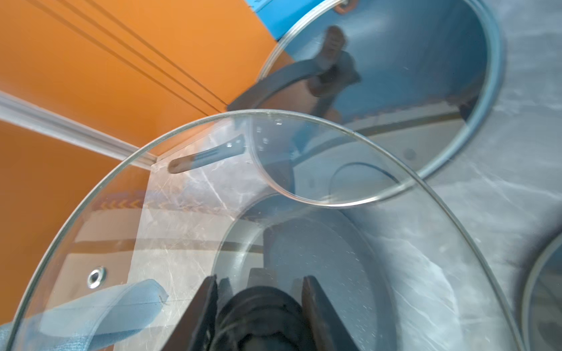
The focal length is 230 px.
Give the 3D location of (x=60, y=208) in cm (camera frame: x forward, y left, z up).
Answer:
(55.5, 59.2, -8.3)

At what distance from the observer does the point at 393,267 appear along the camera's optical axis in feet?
0.946

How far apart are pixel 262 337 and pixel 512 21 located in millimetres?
423

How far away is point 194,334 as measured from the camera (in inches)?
2.45

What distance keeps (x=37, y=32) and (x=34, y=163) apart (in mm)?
335

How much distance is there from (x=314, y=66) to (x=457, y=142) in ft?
0.506

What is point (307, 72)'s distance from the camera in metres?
0.257

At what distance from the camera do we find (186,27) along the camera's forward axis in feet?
1.253

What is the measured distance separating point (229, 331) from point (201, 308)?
0.010 metres

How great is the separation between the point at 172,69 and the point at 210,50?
0.337 feet

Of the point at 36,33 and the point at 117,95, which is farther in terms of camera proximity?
the point at 117,95

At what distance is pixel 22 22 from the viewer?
0.342 meters

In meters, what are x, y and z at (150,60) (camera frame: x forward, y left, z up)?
(0.434, 0.273, 0.226)

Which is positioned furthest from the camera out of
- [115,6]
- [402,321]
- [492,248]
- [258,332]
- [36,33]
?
[36,33]

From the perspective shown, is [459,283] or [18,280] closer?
[459,283]

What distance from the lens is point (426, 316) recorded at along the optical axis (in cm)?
26.2

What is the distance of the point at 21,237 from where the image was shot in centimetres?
48.7

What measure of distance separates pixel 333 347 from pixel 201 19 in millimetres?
458

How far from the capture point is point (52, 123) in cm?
55.7

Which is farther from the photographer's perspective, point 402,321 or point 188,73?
point 188,73

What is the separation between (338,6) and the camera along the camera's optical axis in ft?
1.158

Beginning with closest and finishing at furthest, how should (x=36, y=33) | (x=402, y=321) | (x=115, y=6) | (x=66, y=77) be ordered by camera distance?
(x=402, y=321)
(x=115, y=6)
(x=36, y=33)
(x=66, y=77)

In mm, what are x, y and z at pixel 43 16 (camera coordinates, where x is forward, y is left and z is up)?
(338, 414, 258)
